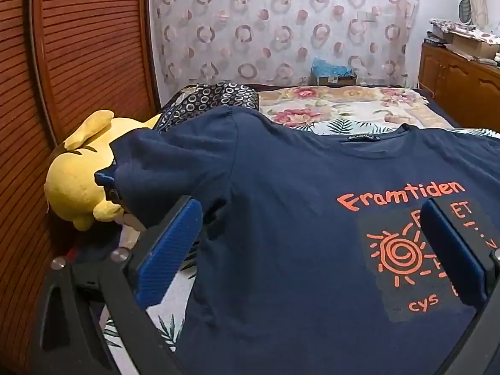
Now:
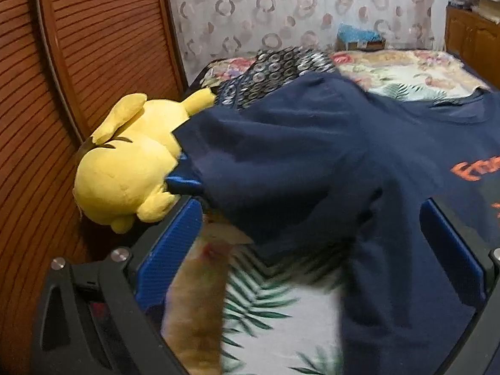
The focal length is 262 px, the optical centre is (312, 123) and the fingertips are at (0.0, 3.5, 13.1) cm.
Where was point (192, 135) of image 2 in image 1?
[122, 147]
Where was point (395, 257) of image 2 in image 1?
[237, 260]
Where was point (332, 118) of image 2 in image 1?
[218, 145]
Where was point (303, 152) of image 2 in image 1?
[182, 166]
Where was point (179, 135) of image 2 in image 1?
[113, 147]
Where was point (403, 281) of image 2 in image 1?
[240, 280]
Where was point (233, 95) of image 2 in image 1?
[167, 120]
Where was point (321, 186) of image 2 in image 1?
[185, 192]
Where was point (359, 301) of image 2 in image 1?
[196, 283]
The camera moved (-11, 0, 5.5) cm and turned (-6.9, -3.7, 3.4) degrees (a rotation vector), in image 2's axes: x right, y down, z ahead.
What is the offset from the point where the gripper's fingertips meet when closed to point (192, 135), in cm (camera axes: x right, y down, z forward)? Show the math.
In image 1: (122, 147)
Lens distortion: too large to triangulate
Depth ≈ 23.2 cm
Right of the camera ≈ -11.5 cm
Down from the camera ≈ 1.2 cm
From the fingertips = (right, down, depth) - fingertips = (-11.5, 1.2, 23.2) - (0.0, 3.5, 13.1) = (-11.5, -2.3, 10.1) cm
Is that point where the fingertips would close? no
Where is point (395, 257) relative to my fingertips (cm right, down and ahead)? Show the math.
In image 1: (237, 260)
Lens distortion: too large to triangulate
Depth ≈ 16.9 cm
Right of the camera ≈ 6.2 cm
Down from the camera ≈ 10.0 cm
From the fingertips = (right, down, depth) - fingertips = (6.2, 10.0, 16.9) - (0.0, 3.5, 13.1) = (6.2, 6.5, 3.8) cm
Is that point where the fingertips would close? no
